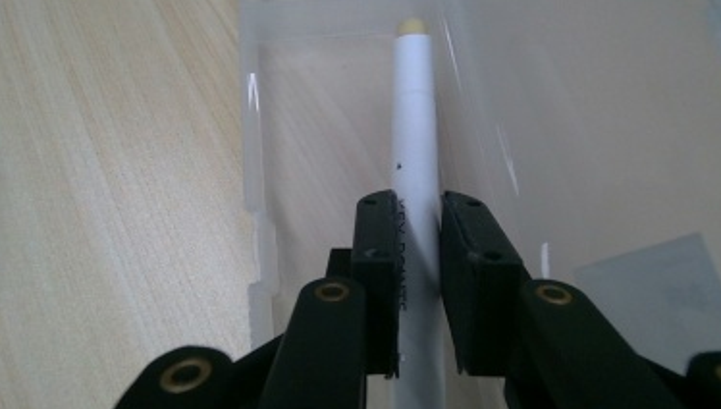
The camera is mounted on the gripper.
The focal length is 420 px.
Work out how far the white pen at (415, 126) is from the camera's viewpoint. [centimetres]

Close to 10.3 cm.

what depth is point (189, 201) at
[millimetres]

Close to 142 mm.

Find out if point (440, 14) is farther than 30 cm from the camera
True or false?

false

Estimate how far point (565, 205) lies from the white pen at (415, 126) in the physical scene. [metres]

Estimated: 0.074 m.

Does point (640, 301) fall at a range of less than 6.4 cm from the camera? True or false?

false

